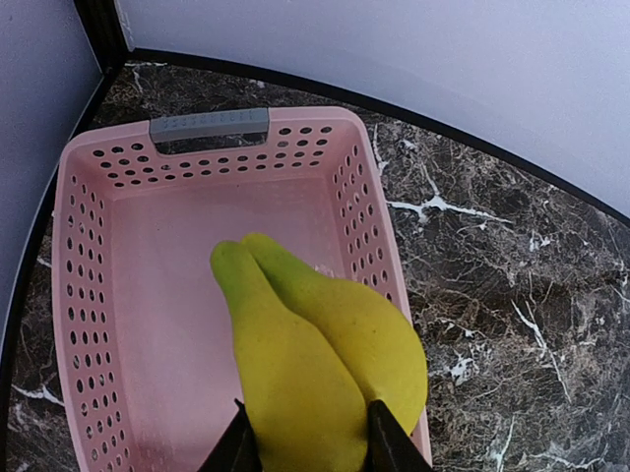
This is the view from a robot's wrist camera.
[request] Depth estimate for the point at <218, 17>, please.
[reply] 28.1 cm
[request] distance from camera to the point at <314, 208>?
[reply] 28.6 cm
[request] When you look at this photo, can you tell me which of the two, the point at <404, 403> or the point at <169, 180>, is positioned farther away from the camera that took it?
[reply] The point at <169, 180>
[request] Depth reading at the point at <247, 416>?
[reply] 7.9 cm
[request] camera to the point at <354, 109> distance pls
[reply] 32.9 cm
